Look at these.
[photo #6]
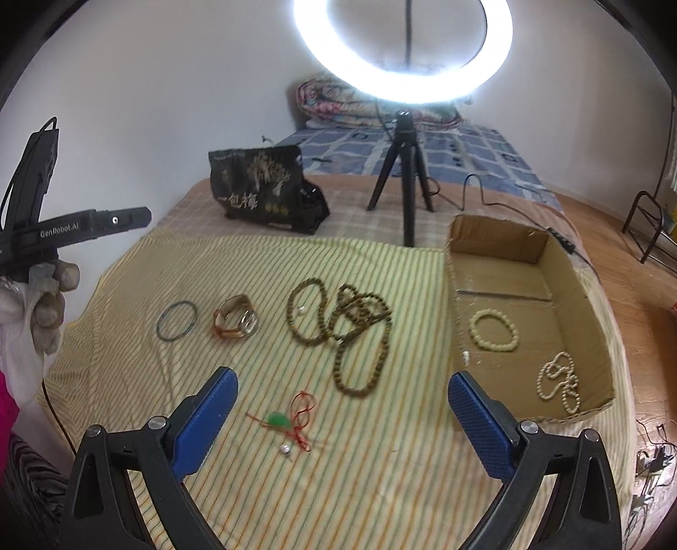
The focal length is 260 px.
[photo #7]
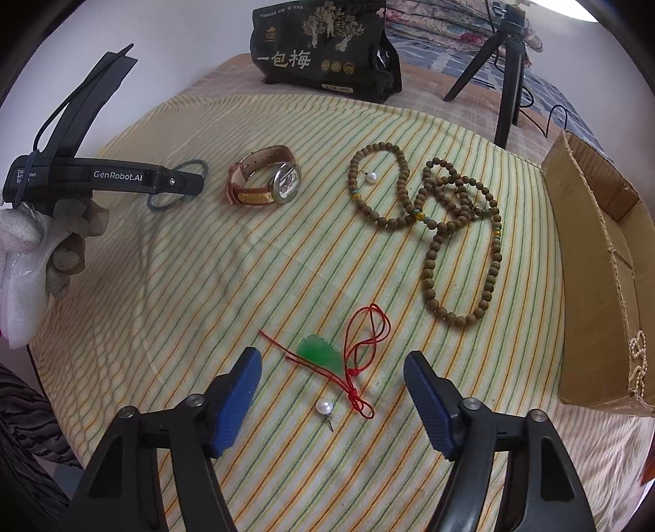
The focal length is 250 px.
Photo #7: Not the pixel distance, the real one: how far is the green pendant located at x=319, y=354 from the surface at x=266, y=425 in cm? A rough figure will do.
around 5 centimetres
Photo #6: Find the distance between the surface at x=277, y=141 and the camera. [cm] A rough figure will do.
around 96 centimetres
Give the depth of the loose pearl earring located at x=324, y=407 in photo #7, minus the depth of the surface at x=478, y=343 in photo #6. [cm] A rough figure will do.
-13 centimetres
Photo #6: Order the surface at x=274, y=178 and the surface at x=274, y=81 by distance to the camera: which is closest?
the surface at x=274, y=178
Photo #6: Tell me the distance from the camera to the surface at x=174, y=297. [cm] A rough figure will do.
around 34 centimetres
